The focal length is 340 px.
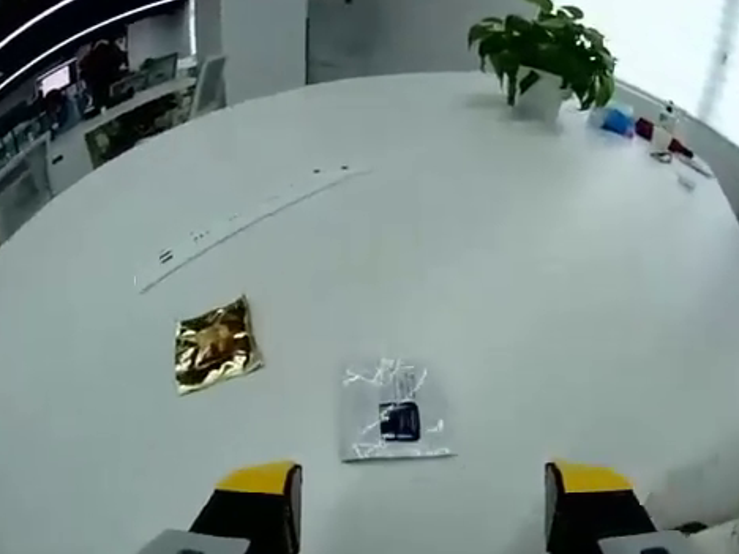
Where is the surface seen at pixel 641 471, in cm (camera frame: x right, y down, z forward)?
(16.5, 11.7, 12.8)

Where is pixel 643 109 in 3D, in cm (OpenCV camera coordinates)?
(157.8, -110.5, 133.0)

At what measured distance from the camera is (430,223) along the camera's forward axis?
12.23 inches

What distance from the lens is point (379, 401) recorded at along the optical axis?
18.2 centimetres

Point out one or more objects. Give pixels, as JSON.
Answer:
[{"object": "clear sachet", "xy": [395, 411]}]

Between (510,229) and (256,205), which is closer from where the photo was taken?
(510,229)

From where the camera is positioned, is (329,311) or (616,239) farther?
(616,239)

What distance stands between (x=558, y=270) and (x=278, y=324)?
0.235 meters

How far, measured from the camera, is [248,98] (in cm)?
234.0

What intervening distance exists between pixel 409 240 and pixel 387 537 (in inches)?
9.03

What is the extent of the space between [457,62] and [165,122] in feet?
7.894

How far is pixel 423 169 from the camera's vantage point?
1.312ft

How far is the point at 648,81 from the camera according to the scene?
123.8 cm

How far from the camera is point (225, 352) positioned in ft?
0.683

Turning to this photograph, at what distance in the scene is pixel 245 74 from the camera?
7.170ft

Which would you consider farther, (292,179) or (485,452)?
(292,179)

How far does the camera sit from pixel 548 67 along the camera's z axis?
56.8 cm

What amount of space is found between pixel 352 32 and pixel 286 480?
3366 millimetres
